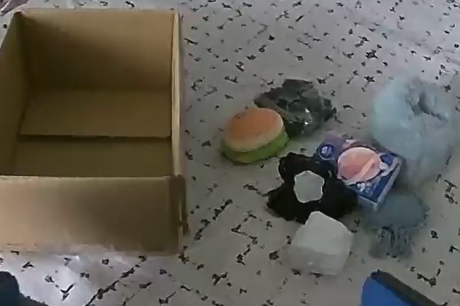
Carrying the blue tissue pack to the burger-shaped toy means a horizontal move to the left in the frame.
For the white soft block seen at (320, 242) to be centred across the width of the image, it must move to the left.
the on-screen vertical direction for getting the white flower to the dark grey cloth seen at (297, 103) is up
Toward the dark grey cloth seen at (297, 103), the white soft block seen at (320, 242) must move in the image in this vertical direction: up.
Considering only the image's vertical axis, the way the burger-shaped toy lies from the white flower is up.
